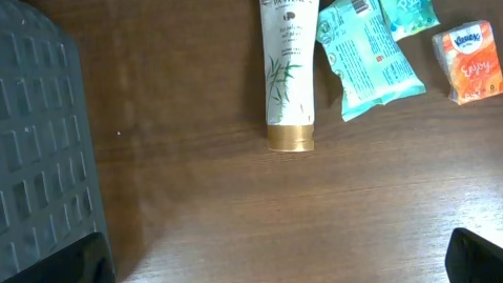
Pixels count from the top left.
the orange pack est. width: 5.4 cm
